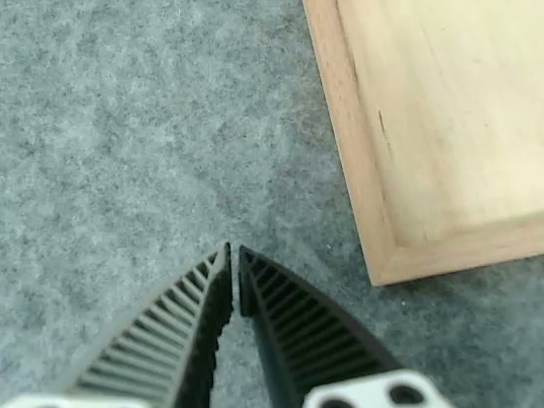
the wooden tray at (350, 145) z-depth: 13.9 centimetres
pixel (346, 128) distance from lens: 14.0 centimetres
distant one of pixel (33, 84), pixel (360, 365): pixel (33, 84)
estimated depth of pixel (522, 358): 12.5 centimetres
